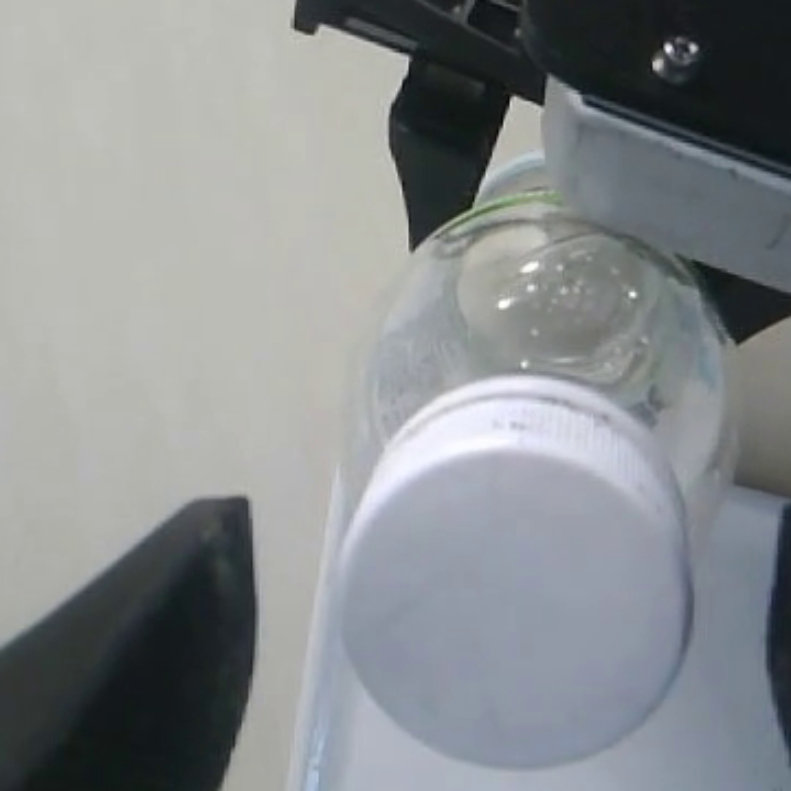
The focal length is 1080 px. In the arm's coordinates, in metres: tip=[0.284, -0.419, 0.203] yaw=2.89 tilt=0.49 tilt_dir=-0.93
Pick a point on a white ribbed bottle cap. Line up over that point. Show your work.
White ribbed bottle cap: pixel (519, 596)
Spot straight below the gripper: (527, 583)
Gap right in the image: about 0.003 m
Gap up in the image: about 0.002 m
Image right, in the arm's axes = (cos(yaw), sin(yaw)) = (cos(2.89), sin(2.89)) = (-0.969, 0.249)
Image up, in the arm's axes = (-sin(yaw), cos(yaw)) = (-0.249, -0.969)
Move = gap right * image right + gap up * image up = 0.003 * (-0.969, 0.249) + 0.002 * (-0.249, -0.969) = (-0.003, -0.001) m
Goal = tip + move = (0.284, -0.419) + (-0.003, -0.001) = (0.281, -0.420) m
Distance to move = sqrt((-0.003)^2 + (-0.001)^2) = 0.003 m
Lined up before moving (within 0.02 m)? 0.003 < 0.02, so yes
